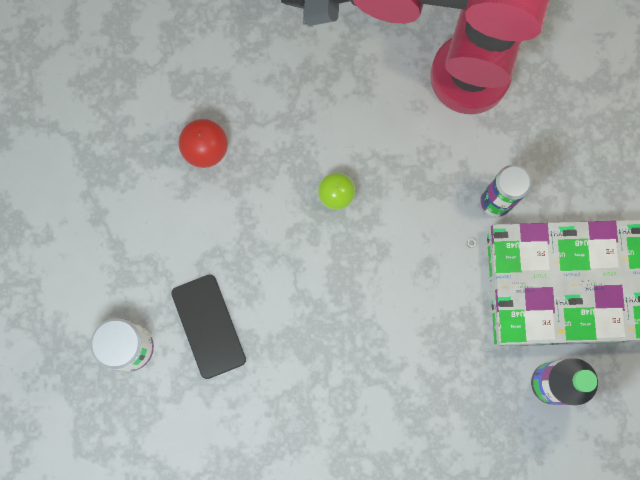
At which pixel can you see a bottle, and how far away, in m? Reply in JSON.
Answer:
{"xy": [565, 382], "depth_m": 1.229}

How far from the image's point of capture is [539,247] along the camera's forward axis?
135.7 centimetres

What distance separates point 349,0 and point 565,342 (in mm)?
607

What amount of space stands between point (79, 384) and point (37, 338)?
0.329 ft

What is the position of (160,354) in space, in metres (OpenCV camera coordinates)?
(-0.252, 0.181, 1.378)

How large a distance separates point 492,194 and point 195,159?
0.465 meters

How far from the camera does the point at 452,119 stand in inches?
57.06

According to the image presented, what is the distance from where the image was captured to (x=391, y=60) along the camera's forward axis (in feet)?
4.814

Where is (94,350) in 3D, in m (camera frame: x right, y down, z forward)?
(-0.328, 0.161, 1.269)

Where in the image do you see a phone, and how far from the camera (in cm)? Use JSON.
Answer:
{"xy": [208, 326], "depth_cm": 137.8}

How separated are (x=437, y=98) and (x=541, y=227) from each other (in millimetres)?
279

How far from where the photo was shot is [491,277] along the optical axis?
138.7 centimetres

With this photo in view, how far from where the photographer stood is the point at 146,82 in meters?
1.459

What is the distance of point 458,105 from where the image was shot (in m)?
1.421

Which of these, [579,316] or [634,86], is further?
[634,86]

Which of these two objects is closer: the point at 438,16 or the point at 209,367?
the point at 209,367

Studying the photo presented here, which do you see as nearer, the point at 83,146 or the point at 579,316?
the point at 579,316

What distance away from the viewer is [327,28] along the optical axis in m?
1.477

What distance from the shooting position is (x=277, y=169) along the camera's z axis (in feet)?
4.700
